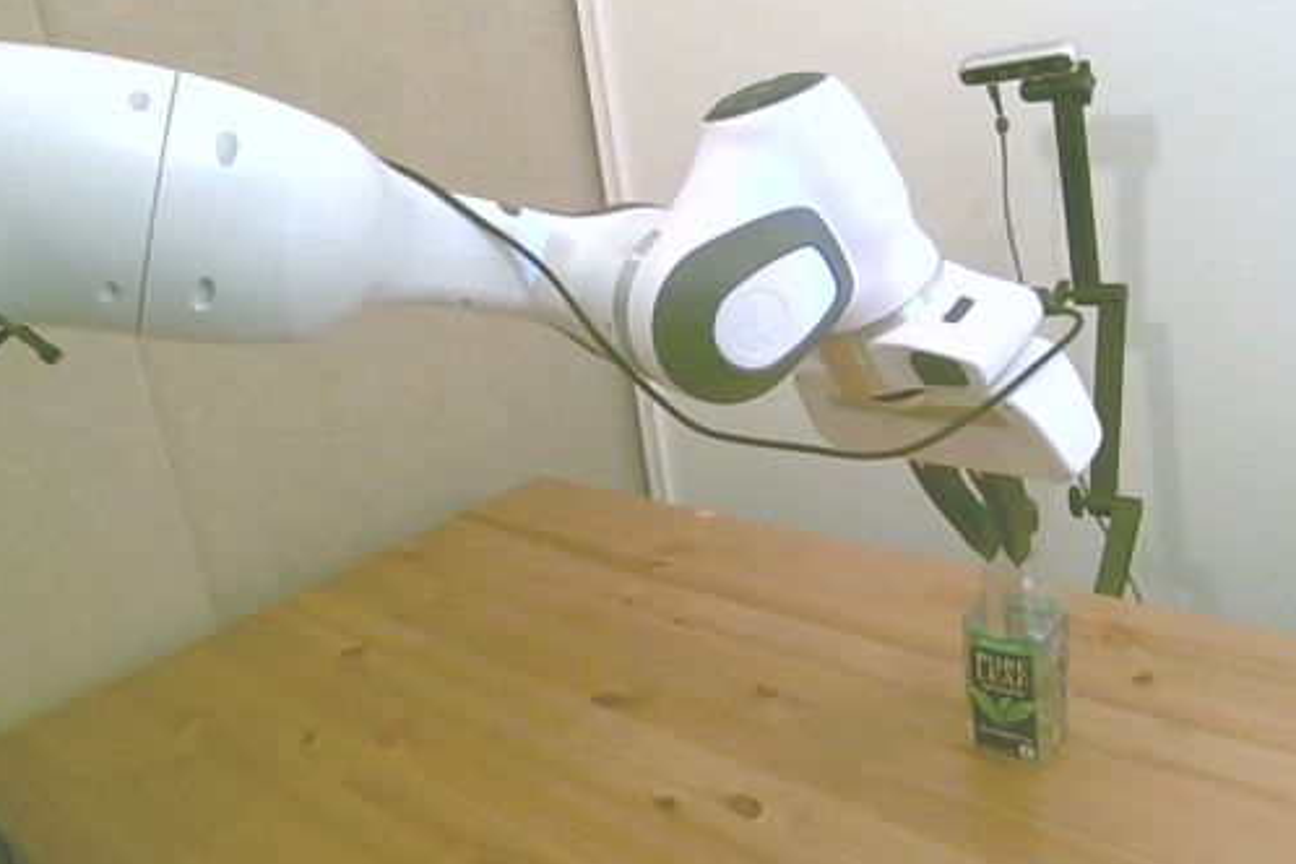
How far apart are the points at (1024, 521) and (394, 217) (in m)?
0.408
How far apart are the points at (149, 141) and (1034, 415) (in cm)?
41.3
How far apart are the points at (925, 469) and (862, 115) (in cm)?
24.1
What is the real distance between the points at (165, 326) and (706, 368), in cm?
23.1
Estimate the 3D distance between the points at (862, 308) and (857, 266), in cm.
2.6
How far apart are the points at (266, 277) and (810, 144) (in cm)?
25.6
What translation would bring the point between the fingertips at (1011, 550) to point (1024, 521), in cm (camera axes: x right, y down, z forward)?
-0.4, -2.4, -3.7
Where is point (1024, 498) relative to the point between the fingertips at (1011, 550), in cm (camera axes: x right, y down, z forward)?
-0.5, -3.9, -4.3
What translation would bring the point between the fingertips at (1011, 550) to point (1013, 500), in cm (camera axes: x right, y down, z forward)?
-1.4, -3.9, -5.1
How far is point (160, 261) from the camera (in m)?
0.373
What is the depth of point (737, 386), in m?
0.496
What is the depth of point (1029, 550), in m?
0.637
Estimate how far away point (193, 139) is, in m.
0.373
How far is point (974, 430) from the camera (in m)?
0.570
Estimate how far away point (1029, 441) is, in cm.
54.3
